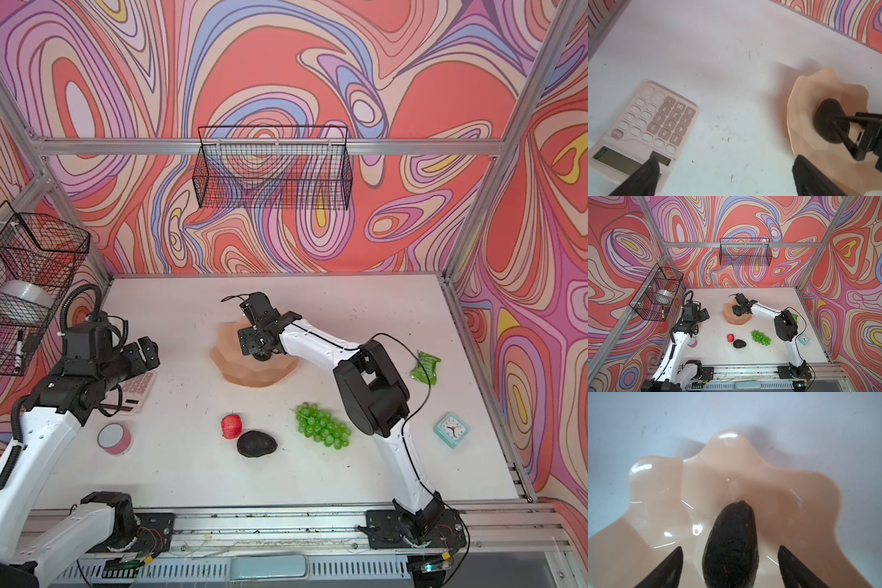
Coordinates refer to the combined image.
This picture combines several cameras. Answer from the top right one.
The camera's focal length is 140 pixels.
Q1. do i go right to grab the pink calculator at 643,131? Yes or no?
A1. no

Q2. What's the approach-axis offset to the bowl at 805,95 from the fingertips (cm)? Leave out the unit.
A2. 23.1

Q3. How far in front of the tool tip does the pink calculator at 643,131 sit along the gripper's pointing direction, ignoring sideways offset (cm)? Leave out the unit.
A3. 12.4

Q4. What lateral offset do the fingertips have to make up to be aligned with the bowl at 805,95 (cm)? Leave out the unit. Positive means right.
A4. 19.5

